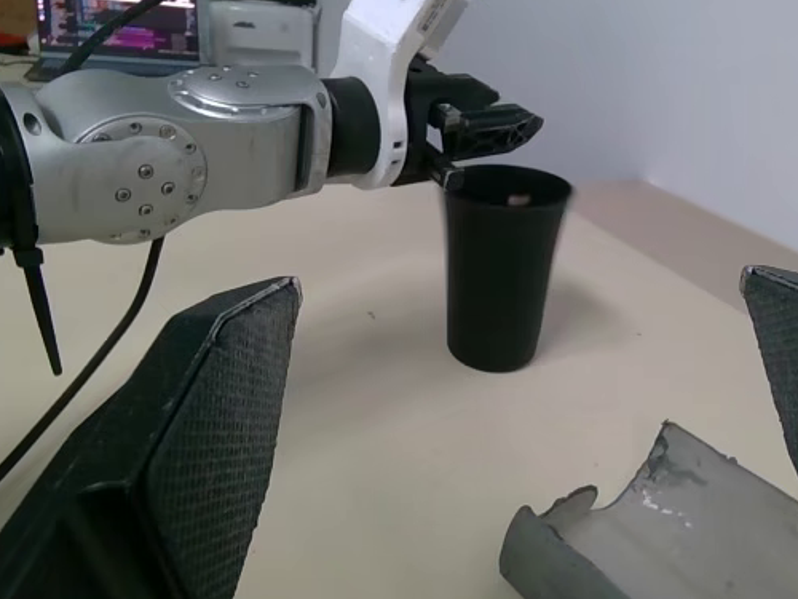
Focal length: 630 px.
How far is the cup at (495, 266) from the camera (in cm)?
39.3
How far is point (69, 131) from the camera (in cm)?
21.6
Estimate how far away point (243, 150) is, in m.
0.257
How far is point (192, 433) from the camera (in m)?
0.064
